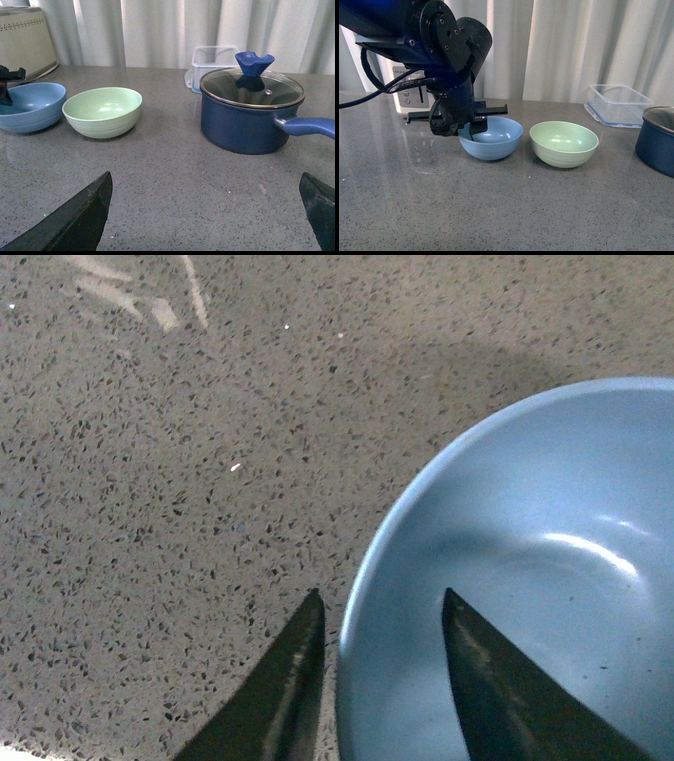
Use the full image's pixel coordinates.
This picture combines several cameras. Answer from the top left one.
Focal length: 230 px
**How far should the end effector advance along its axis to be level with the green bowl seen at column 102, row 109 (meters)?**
0.34 m

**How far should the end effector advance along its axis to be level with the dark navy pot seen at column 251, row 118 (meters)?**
0.21 m

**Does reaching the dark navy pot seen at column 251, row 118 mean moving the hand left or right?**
Right

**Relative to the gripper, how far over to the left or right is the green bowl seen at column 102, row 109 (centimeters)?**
Left by 17 cm

